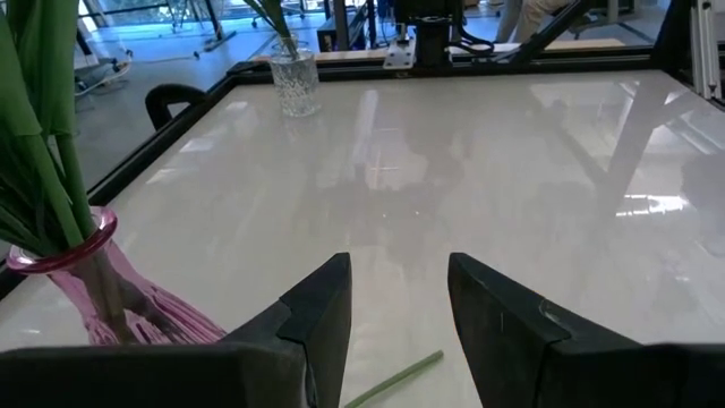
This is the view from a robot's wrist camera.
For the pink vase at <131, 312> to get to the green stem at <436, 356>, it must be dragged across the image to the right.
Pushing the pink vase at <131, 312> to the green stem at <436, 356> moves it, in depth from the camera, farther
